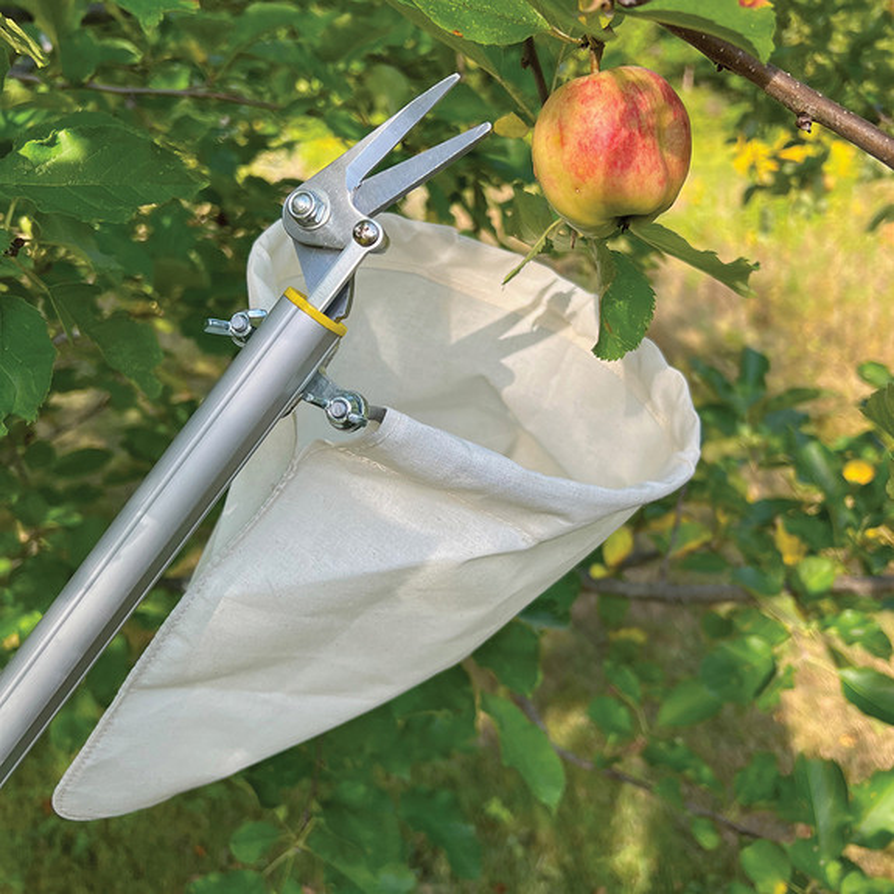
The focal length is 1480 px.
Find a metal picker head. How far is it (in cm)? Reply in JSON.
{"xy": [361, 196], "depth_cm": 58.8}
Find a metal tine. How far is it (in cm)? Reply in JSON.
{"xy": [414, 171], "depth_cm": 59.3}
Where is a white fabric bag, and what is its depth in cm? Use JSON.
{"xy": [391, 513], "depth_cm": 66.4}
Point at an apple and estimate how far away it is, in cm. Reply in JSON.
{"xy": [611, 150], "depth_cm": 59.6}
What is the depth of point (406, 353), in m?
0.839
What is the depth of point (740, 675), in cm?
94.0
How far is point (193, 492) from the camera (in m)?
0.570
